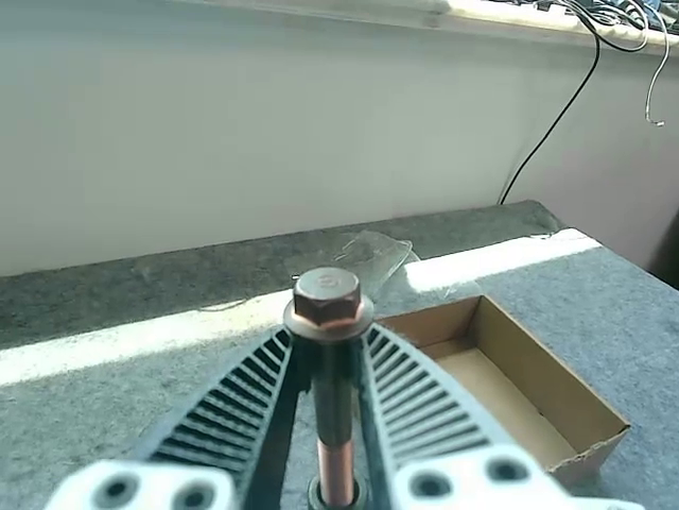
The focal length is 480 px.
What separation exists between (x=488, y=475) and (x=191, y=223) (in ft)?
1.53

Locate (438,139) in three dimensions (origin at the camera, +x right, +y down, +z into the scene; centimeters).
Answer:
(12.7, -14.7, 61.3)

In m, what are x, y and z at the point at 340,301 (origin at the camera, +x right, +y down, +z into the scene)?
(0.000, 0.011, 0.118)

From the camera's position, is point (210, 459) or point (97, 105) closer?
point (210, 459)

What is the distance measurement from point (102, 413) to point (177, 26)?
30.6cm

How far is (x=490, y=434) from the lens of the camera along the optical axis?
3.35 inches

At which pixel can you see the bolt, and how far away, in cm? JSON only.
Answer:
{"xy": [329, 301], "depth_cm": 11.8}

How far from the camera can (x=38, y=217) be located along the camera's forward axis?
423 millimetres

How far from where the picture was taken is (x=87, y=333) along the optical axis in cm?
38.8

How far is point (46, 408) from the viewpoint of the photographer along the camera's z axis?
325 mm

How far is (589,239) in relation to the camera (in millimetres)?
696

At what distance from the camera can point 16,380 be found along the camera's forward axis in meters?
0.34

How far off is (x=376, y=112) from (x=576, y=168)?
0.44 meters

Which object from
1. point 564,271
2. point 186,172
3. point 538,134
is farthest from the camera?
point 538,134

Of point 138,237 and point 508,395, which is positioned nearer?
point 508,395

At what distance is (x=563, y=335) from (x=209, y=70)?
0.43 m

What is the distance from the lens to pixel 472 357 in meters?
0.43

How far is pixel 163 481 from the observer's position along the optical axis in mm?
76
